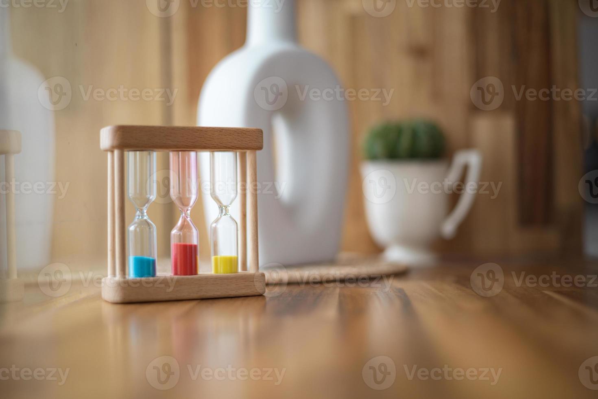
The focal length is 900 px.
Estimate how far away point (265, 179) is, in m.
0.611
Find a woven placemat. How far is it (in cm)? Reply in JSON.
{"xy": [333, 270], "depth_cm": 59.5}
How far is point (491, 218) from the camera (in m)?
0.887
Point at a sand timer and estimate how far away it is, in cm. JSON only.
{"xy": [141, 220], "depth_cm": 49.9}
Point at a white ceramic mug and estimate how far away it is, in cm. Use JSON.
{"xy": [417, 202], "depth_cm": 78.8}
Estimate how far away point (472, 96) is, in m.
0.890
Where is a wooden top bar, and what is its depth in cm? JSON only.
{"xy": [180, 138], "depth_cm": 49.2}
